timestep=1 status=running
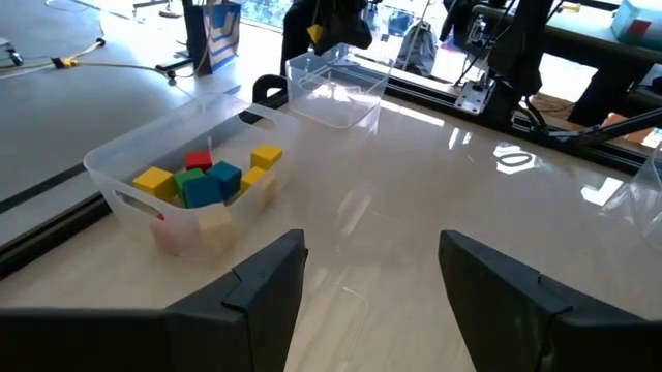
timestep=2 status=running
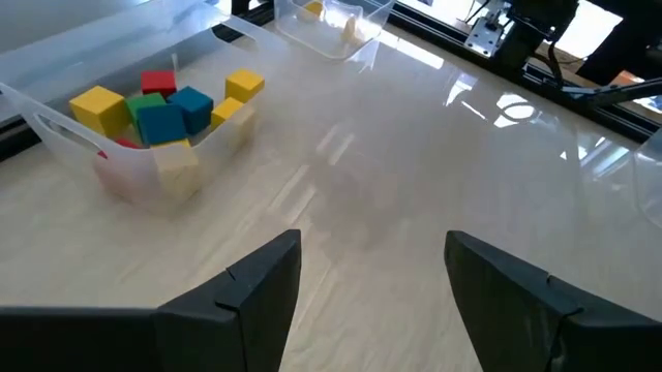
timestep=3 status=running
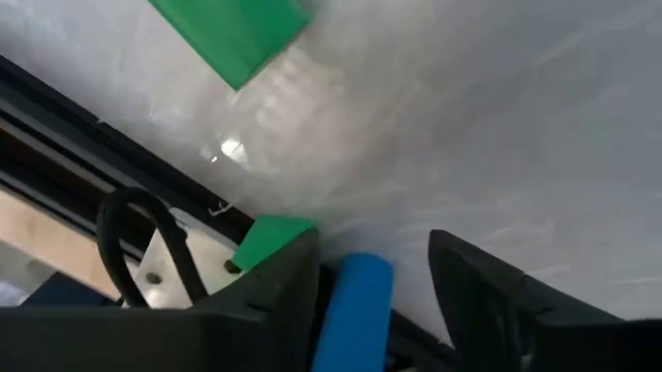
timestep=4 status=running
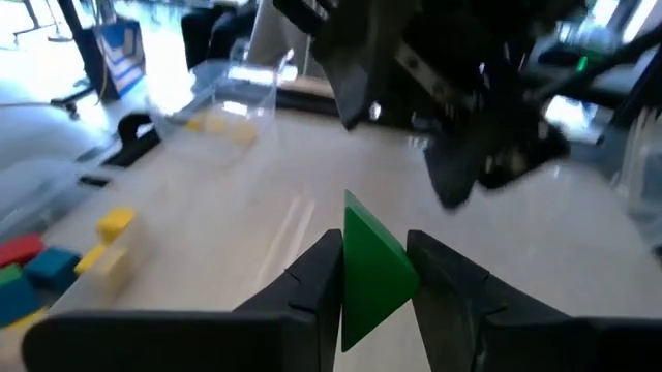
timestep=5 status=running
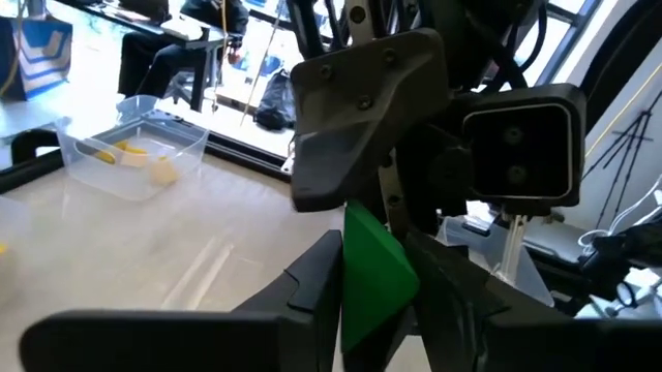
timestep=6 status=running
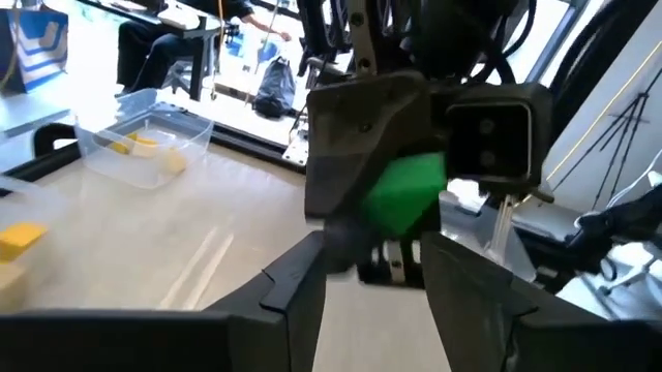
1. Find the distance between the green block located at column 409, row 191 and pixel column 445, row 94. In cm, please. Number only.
7.3
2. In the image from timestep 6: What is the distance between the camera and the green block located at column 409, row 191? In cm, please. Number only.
14.0
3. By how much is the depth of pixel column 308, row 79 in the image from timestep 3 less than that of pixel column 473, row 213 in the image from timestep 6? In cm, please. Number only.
56.5
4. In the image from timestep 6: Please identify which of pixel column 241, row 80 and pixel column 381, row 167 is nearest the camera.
pixel column 381, row 167
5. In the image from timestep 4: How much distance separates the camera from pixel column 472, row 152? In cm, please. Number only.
15.4
